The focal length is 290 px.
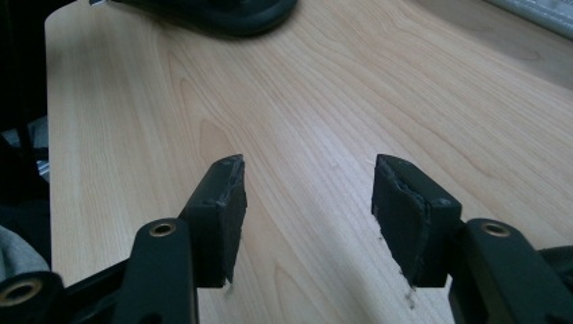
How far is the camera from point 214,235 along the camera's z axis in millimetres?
73

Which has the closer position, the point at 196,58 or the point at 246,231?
the point at 246,231

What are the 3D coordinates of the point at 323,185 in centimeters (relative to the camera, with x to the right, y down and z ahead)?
(2.3, 1.5, 18.0)

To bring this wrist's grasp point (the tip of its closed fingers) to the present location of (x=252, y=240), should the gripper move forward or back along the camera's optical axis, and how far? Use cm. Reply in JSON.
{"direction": "forward", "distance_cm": 5.8}

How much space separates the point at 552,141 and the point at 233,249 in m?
0.19

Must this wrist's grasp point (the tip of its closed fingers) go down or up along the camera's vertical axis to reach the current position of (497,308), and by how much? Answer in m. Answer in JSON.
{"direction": "down", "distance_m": 0.019}

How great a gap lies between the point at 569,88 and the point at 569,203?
8.3 centimetres

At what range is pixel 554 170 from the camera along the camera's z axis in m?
0.16

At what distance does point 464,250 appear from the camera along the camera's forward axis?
0.07 m

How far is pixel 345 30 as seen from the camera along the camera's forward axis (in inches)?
10.03

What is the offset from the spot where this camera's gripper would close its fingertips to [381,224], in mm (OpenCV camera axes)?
(23, 14, -16)

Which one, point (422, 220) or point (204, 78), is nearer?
point (422, 220)

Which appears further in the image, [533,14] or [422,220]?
[533,14]

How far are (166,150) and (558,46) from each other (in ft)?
0.94

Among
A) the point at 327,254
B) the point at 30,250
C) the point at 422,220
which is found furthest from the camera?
the point at 30,250

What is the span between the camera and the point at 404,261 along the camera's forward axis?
0.266ft

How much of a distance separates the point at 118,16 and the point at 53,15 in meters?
0.11

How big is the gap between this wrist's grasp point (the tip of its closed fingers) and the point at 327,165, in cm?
7.7

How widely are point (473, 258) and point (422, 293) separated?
0.307 ft

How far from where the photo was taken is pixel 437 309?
0.445 ft

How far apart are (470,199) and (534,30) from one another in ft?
0.50

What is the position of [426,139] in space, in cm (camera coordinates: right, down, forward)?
(8.8, -1.4, 18.4)

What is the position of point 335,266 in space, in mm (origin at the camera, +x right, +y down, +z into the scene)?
(26, 55, 154)

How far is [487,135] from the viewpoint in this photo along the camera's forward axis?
17.7cm

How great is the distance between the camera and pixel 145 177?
21.1cm

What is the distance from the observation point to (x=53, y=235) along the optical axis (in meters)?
0.20

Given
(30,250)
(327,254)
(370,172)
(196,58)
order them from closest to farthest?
(327,254), (370,172), (30,250), (196,58)
